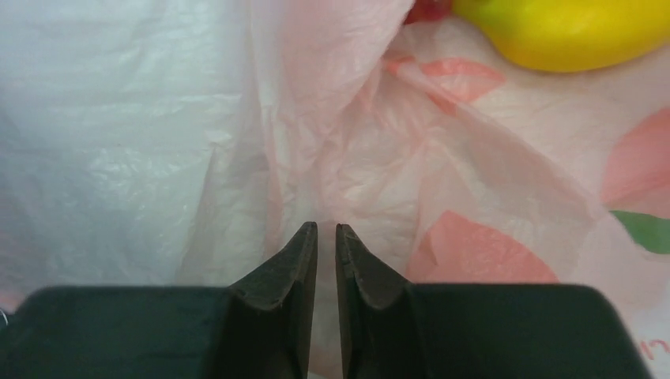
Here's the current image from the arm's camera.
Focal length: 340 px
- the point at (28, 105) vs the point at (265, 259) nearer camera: the point at (265, 259)
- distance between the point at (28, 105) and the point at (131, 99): 6.0 cm
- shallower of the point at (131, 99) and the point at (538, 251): the point at (538, 251)
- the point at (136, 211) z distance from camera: 16.4 cm
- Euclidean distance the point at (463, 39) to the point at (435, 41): 1.3 cm
